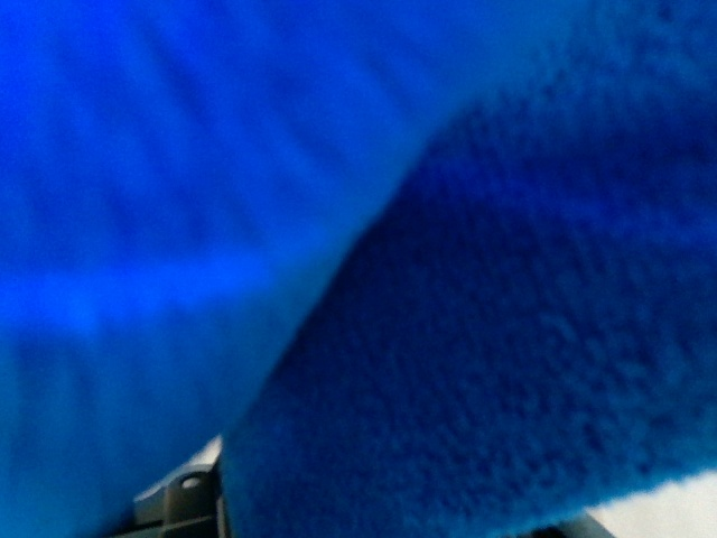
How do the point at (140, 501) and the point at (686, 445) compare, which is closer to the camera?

The point at (686, 445)

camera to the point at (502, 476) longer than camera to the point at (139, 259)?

Nope

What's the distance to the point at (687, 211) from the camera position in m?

Roughly 0.060 m

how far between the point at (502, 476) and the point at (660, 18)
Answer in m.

Roughly 0.073 m

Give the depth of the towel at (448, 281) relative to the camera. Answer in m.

Roughly 0.075 m

